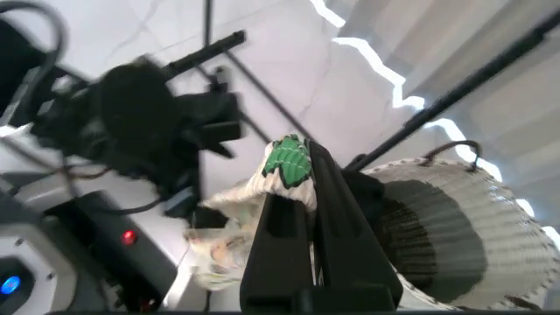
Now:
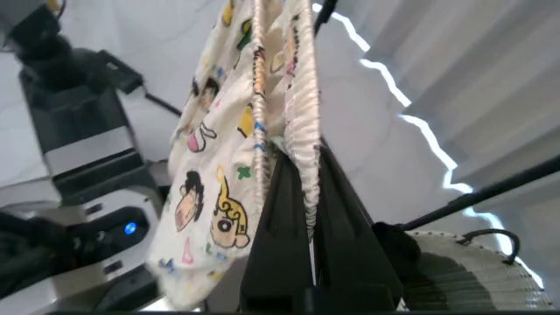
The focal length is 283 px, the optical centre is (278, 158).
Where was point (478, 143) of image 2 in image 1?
[420, 49]
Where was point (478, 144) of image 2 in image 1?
[420, 51]
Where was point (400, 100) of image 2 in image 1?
[332, 22]
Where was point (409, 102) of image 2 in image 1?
[343, 22]
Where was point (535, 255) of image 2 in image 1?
[490, 148]
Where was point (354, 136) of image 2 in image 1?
[294, 74]
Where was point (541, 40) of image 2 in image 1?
out of view
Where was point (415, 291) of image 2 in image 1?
[387, 218]
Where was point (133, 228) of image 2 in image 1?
[14, 286]
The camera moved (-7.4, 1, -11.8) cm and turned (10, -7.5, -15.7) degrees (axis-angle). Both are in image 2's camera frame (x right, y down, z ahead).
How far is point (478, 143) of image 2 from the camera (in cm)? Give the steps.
Match in image 1: (420, 49)
Lens distortion: small
With the camera's turn undone = (420, 49) rotated by (-10, 7.5, 15.7) degrees = (482, 144)
Disparity in x = 482 − 478 = 4 px, too small to triangulate
Depth by eye ≈ 127.1 cm
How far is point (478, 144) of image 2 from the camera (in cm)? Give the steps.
Match in image 1: (420, 51)
Lens distortion: small
With the camera's turn undone = (420, 51) rotated by (-10, 7.5, 15.7) degrees = (482, 146)
Disparity in x = 482 − 478 = 4 px, too small to triangulate
Depth by eye ≈ 127.4 cm
